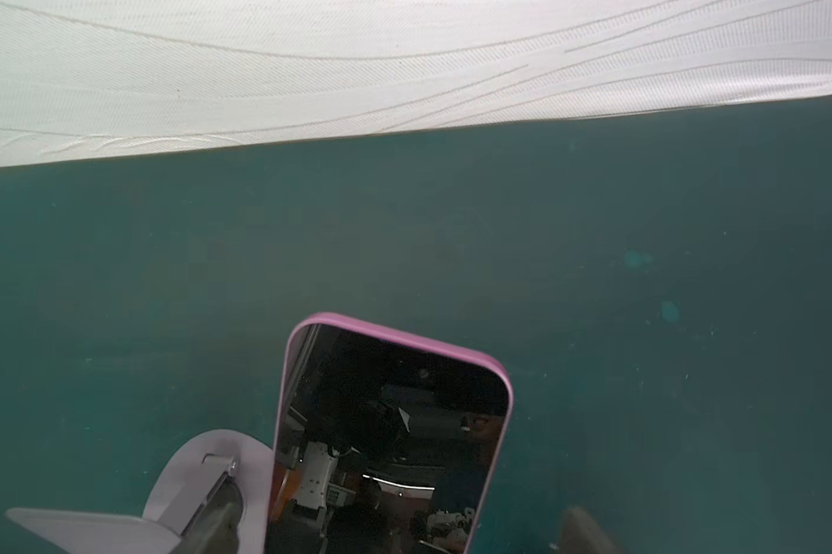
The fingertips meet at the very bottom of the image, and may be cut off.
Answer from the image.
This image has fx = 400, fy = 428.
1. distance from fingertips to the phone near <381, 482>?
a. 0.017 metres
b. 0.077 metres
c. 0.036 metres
c
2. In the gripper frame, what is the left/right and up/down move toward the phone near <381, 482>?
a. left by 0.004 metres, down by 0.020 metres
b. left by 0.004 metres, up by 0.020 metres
a
